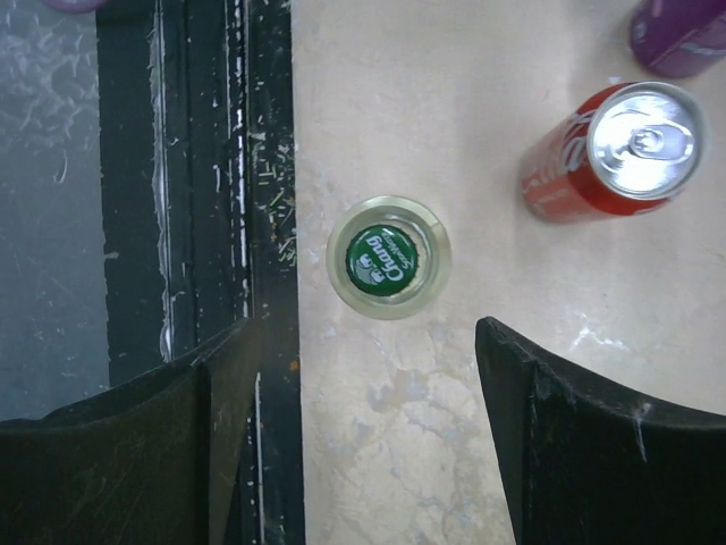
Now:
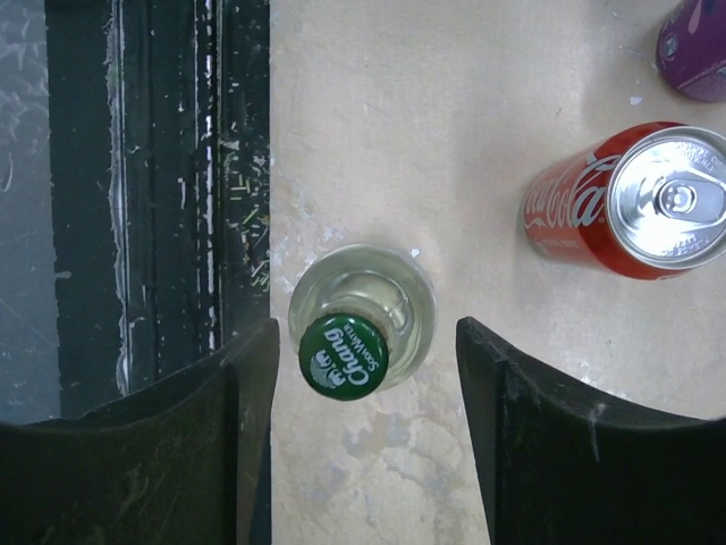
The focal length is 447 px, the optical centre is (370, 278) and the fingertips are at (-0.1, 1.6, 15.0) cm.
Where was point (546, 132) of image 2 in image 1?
[537, 110]
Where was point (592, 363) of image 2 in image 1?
[590, 315]
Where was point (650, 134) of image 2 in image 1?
[619, 90]
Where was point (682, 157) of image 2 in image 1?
[648, 108]
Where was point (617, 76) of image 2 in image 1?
[597, 60]
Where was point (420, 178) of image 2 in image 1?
[428, 156]
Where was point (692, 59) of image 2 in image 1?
[659, 39]
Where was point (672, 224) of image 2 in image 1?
[645, 163]
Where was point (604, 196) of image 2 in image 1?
[586, 144]
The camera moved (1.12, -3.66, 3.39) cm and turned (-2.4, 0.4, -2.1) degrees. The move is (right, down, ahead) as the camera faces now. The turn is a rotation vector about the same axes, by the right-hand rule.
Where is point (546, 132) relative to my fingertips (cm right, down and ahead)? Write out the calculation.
Match in image 1: (537, 110)
Lens distortion: small
With the camera's turn undone = (537, 110) rotated by (2.4, -0.4, 2.1) degrees = (543, 95)
Disparity in y = 95 - 132 = -37 px
Pixels from centre = 95 - 278 = -183 px
Depth = (focal length * move down - pixels from centre * move ahead) / disparity = (447 * (-3.66) - (-183) * 3.39) / (-37) = (-1636.02 - (-620.37)) / (-37) = -1015.65 / (-37) = 27.4 cm
Right of the camera = (x - centre x) * depth / focal length = (546 - 370) * 27.4 / 447 = 10.8 cm
Down from the camera = (y - centre y) * depth / focal length = (132 - 278) * 27.4 / 447 = -8.9 cm
Offset = (right, down, depth) - fingertips = (10.8, -8.9, 27.4) - (-0.1, 1.6, 15.0) = (10.9, -10.5, 12.4) cm
Is that point where the fingertips would close? no
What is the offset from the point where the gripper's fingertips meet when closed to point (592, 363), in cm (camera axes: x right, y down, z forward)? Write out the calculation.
Match in image 1: (590, 315)
Lens distortion: small
With the camera's turn undone = (590, 315) rotated by (2.4, -0.4, 2.1) degrees = (584, 304)
Disparity in y = 304 - 363 = -59 px
Pixels from centre = 304 - 278 = 26 px
Depth = (focal length * move down - pixels from centre * move ahead) / disparity = (447 * (-3.66) - 26 * 3.39) / (-59) = (-1636.02 - 88.14) / (-59) = -1724.16 / (-59) = 29.2 cm
Right of the camera: about 14.6 cm
Down from the camera: about 5.7 cm
Offset = (right, down, depth) - fingertips = (14.6, 5.7, 29.2) - (-0.1, 1.6, 15.0) = (14.7, 4.1, 14.2) cm
Is that point where the fingertips would close? no
